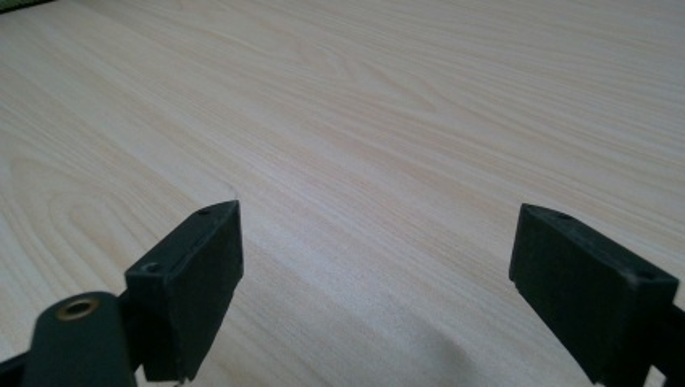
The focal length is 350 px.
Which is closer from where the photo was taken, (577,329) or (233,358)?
(577,329)

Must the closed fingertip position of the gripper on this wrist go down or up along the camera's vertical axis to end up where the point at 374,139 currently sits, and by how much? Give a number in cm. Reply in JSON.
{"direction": "up", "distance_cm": 3.6}

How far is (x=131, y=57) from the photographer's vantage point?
24.3cm

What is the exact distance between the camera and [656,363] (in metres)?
0.06

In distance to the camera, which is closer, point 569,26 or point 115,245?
point 115,245

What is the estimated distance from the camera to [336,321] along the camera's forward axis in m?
0.12

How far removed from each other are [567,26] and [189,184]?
0.32 meters

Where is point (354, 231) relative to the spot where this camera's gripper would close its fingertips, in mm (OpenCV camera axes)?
(-3, 10, 37)

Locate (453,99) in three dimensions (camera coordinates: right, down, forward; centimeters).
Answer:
(6.9, -5.8, 21.7)

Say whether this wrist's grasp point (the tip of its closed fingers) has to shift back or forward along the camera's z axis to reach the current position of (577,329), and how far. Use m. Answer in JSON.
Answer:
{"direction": "back", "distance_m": 0.039}

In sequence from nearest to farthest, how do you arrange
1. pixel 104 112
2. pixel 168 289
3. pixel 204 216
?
pixel 168 289, pixel 204 216, pixel 104 112

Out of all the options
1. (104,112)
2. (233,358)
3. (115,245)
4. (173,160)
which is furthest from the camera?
(104,112)

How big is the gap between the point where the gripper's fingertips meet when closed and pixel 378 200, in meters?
0.05

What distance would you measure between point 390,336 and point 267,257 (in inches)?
2.19

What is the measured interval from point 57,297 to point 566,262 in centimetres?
16.3

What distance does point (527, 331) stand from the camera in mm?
122

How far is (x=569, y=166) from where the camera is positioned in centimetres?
17.9

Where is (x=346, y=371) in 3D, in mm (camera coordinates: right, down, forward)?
(1, 58, 113)

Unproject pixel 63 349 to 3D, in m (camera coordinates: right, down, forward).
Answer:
(-0.040, 0.022, 0.050)

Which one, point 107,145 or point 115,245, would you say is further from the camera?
point 107,145

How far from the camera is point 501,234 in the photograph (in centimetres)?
15.0

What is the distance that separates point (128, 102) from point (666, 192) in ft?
0.96

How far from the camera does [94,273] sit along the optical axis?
0.441 ft

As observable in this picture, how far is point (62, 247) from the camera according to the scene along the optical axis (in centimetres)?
14.2

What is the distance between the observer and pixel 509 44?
10.63 inches

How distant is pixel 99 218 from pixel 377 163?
5.06 inches

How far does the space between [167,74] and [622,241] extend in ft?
0.87
